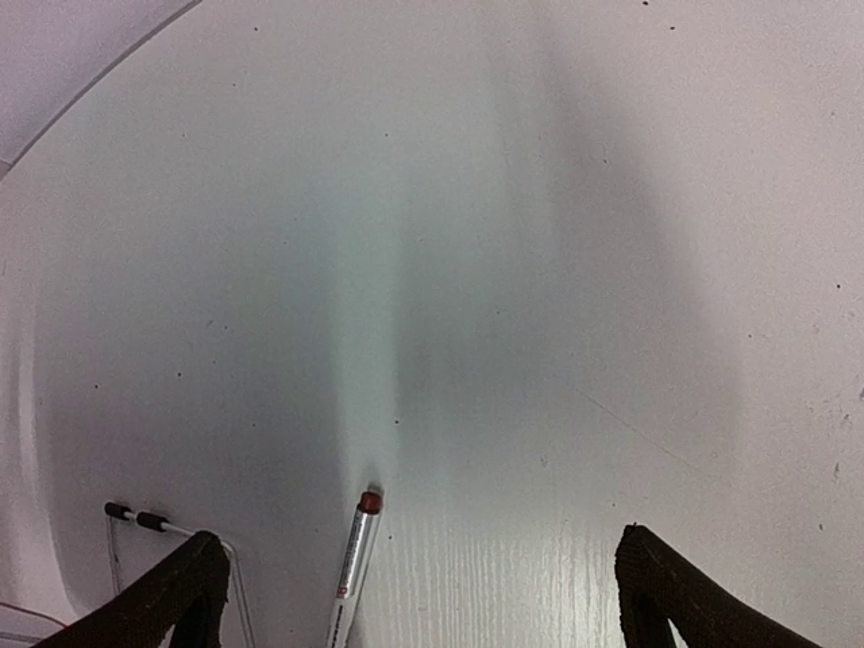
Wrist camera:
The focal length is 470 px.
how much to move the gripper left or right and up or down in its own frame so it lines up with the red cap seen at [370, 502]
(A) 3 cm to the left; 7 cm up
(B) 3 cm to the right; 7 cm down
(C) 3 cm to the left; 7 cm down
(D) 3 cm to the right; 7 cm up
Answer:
(C)
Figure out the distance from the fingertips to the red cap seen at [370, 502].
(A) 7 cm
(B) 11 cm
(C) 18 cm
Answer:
(B)
